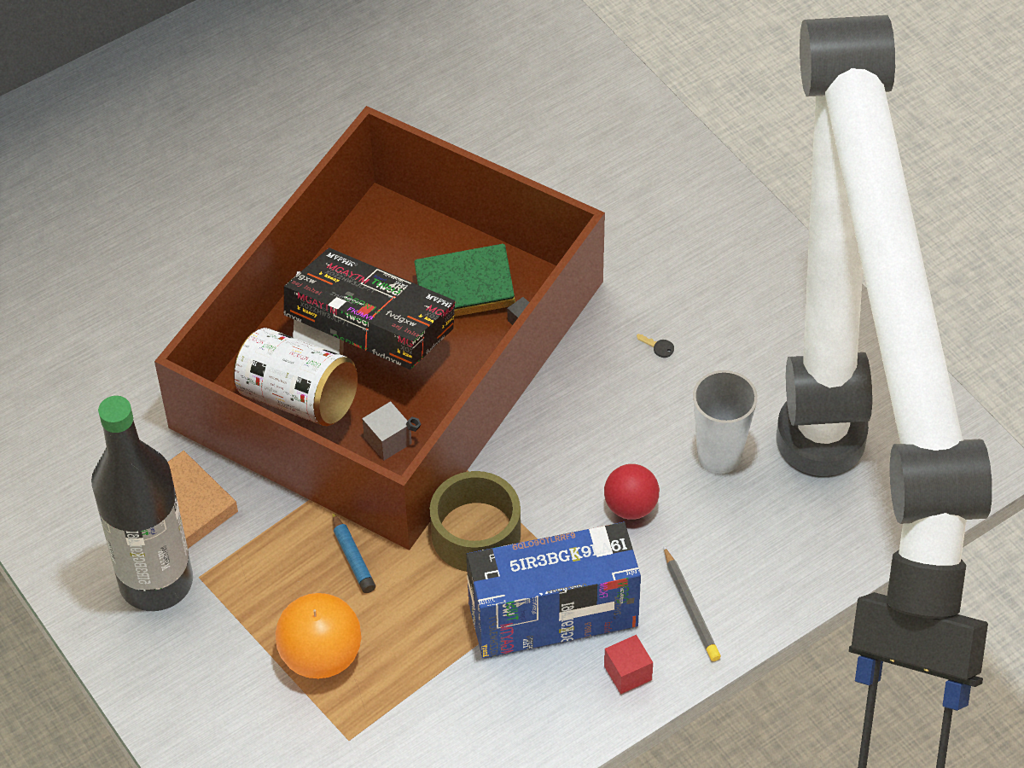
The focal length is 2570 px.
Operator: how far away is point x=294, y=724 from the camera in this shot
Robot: 8.2 feet
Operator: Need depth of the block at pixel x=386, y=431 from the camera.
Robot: 8.7 feet
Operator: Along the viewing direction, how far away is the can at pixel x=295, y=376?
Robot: 8.5 feet
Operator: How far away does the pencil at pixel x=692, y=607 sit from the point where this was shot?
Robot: 8.4 feet
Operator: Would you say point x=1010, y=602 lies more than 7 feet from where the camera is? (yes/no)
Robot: yes
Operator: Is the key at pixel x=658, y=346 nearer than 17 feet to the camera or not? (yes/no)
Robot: yes
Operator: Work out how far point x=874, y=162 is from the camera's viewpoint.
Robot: 7.6 feet
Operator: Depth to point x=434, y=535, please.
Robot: 8.5 feet
